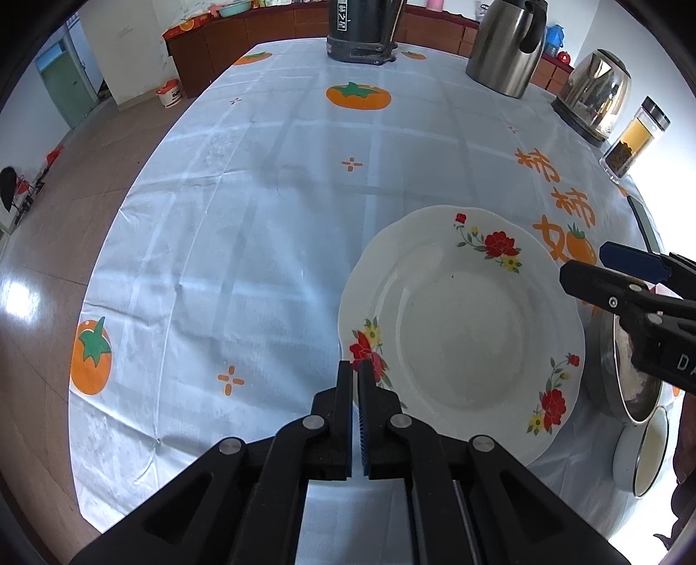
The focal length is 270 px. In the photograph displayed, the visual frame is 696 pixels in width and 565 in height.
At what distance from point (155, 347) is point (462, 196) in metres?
0.308

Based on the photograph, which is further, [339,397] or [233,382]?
[233,382]

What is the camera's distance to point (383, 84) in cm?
30.8

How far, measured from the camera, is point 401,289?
16.8 cm

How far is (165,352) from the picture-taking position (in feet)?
0.572

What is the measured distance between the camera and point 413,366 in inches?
6.36

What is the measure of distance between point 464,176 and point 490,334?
0.557 feet

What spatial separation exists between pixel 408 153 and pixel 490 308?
18.1cm

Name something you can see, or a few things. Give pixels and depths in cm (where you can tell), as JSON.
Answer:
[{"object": "small white bowl", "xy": [643, 456]}, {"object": "tablecloth", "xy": [260, 217], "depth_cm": 21.5}]

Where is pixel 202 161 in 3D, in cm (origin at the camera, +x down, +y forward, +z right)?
(-15.9, 24.3, -17.2)

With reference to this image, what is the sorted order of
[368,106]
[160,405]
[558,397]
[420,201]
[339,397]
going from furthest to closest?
1. [368,106]
2. [420,201]
3. [160,405]
4. [558,397]
5. [339,397]

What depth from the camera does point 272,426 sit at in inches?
6.33

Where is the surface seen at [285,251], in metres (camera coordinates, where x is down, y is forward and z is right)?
(-0.038, 0.203, -0.052)

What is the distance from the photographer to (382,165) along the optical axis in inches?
9.41

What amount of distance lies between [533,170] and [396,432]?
35.7 centimetres

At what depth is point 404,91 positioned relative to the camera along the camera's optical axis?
30.3 cm

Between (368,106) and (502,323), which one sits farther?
(368,106)

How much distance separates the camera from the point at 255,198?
0.729 feet
